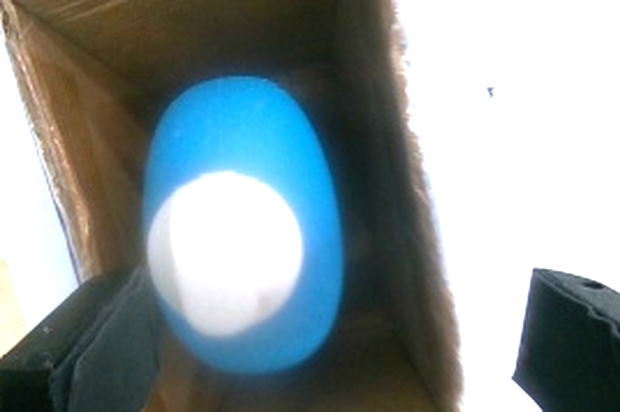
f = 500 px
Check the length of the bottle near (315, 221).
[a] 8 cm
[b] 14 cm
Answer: [a] 8 cm
